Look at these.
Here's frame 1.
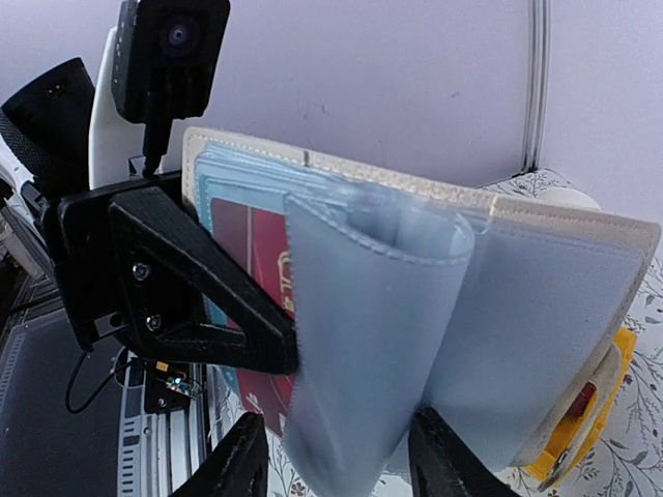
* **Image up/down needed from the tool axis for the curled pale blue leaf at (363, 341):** up
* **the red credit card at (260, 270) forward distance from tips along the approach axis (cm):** 1.6
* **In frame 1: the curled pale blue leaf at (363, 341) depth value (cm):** 6.8
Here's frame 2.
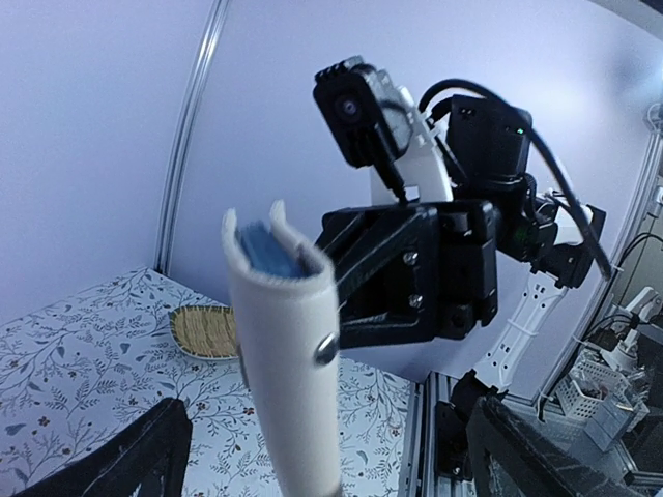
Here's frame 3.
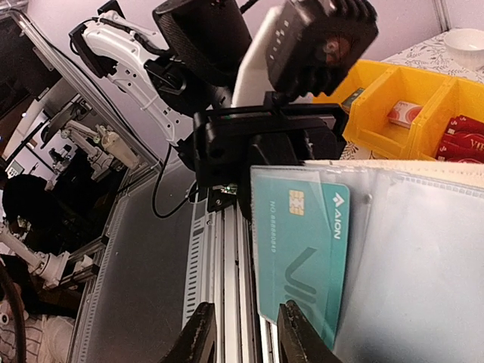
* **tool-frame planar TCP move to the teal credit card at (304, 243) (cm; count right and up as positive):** [2.6, 1.3]
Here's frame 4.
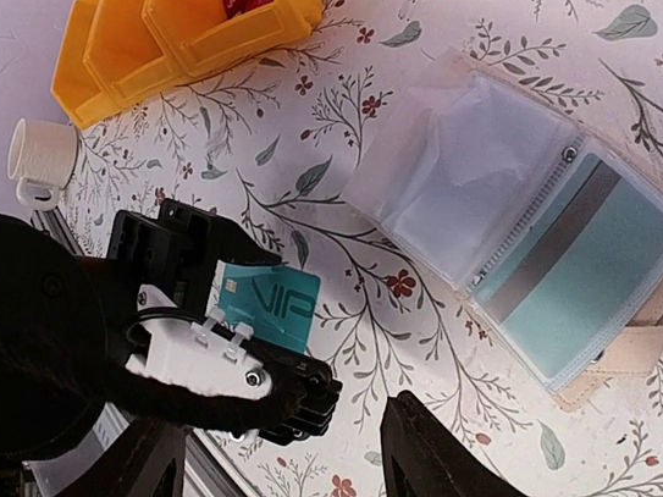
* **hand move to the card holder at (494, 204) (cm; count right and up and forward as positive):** [10.3, 1.0, 9.9]
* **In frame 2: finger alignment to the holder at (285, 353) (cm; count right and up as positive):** [-0.8, 4.0]
